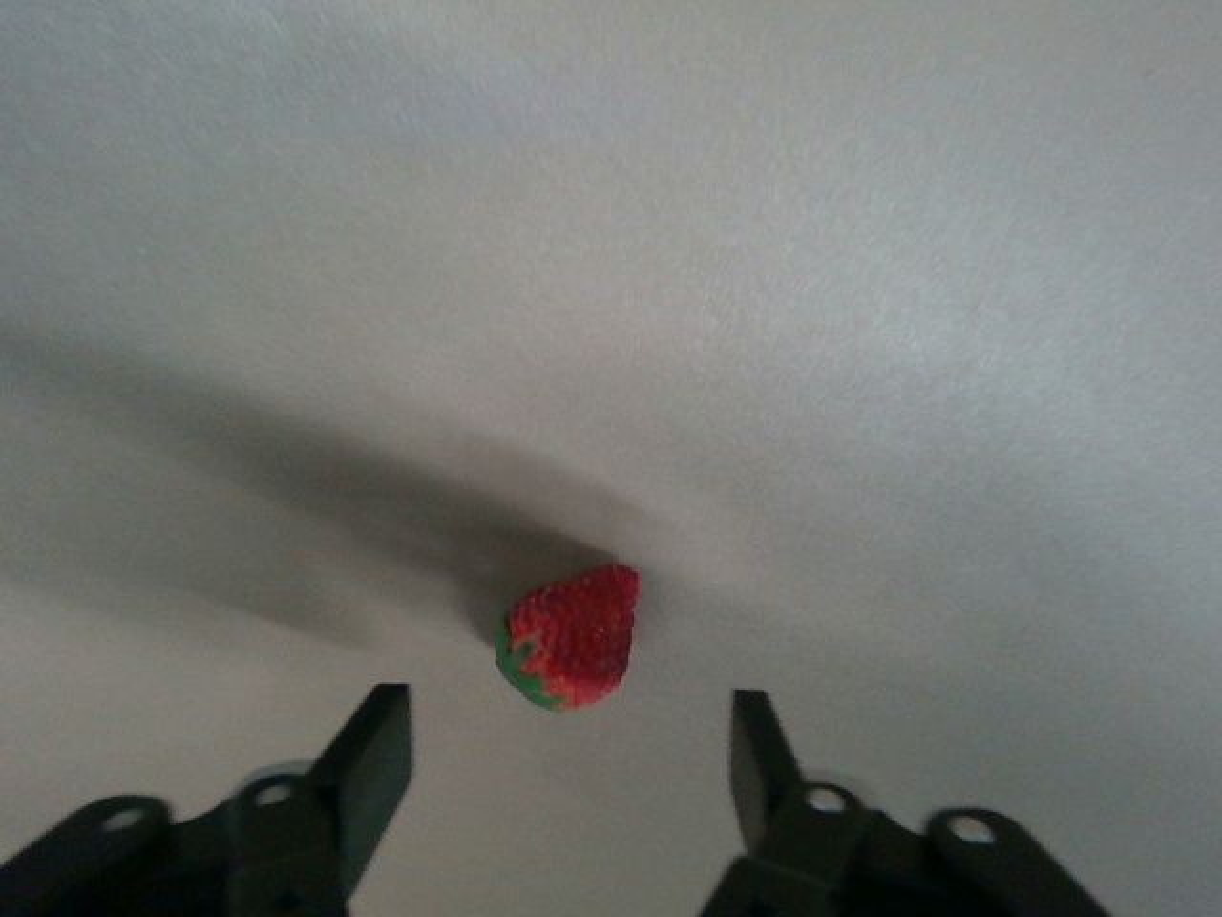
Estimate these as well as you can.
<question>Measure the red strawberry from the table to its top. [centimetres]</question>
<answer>2.2</answer>
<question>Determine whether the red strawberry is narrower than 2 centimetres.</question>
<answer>nope</answer>
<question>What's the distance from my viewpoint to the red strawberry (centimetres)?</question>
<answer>17.4</answer>
